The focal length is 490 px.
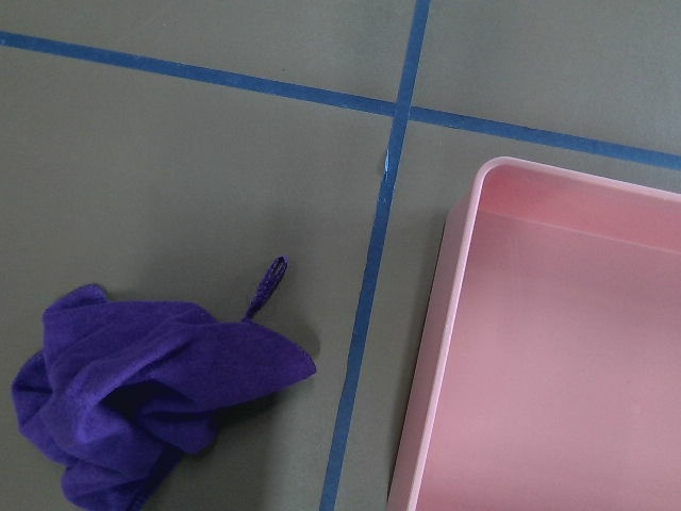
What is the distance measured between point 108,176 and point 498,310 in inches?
11.20

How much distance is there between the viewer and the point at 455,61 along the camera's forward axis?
343 mm

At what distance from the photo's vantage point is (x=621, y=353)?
13.12 inches

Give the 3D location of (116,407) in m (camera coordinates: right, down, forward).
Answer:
(-0.125, 0.085, 0.273)

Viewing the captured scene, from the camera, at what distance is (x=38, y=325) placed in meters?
0.34

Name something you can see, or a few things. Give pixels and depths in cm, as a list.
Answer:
- crumpled purple cloth [149, 394]: 27.8 cm
- pink bin [553, 362]: 33.4 cm

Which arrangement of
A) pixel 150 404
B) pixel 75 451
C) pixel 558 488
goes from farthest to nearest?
1. pixel 558 488
2. pixel 150 404
3. pixel 75 451

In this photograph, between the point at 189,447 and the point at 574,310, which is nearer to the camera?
the point at 189,447

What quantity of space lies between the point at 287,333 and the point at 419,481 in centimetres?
14.0

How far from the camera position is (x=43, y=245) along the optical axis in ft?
1.12

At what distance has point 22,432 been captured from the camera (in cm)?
31.6

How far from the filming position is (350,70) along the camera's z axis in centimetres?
34.3

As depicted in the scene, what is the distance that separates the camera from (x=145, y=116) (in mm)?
342

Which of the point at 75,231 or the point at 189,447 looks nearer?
the point at 189,447

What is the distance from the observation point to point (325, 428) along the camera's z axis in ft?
1.11

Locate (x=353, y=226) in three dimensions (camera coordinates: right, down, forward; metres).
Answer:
(0.008, -0.019, 0.340)

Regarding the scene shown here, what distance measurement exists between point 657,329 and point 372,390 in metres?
0.20

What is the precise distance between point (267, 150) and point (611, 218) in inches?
8.85
